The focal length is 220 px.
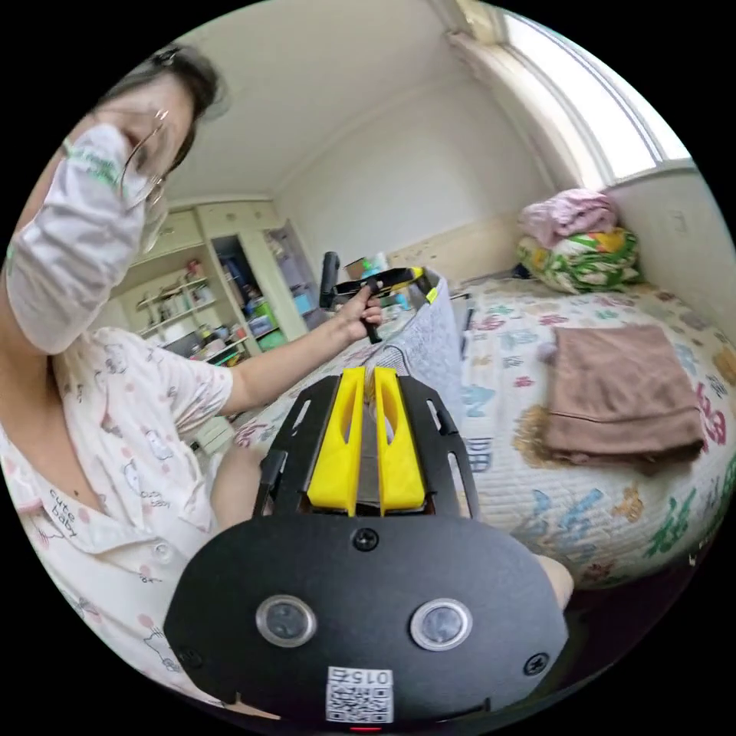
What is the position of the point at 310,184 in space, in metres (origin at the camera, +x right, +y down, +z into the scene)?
(-0.988, -3.513, 3.021)

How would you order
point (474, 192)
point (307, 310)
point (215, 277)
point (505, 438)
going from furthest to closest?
point (307, 310) → point (215, 277) → point (474, 192) → point (505, 438)

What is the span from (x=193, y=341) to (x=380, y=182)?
388.7 centimetres

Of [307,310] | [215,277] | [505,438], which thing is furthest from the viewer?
[307,310]

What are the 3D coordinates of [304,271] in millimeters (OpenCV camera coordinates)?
(-1187, -2093, 4003)

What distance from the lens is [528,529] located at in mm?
261

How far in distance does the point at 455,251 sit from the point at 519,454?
10.149ft

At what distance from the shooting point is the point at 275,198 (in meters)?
3.445

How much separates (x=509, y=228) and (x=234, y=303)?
421.0cm

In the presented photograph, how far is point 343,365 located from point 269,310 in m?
2.686

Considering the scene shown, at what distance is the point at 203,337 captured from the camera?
116.99 inches

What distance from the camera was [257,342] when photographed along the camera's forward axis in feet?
11.411

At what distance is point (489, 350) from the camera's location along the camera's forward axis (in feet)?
2.813

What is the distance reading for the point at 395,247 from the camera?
3.048 metres

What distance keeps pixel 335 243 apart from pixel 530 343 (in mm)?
3705

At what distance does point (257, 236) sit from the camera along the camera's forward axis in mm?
3274

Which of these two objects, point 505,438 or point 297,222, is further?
point 297,222

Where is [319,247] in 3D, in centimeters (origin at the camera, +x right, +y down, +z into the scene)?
(-83.1, -239.5, 362.8)

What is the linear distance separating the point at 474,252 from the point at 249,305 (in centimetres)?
361.7

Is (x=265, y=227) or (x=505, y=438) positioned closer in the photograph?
(x=505, y=438)

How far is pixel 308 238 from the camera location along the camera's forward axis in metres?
3.626

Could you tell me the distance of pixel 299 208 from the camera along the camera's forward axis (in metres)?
3.369
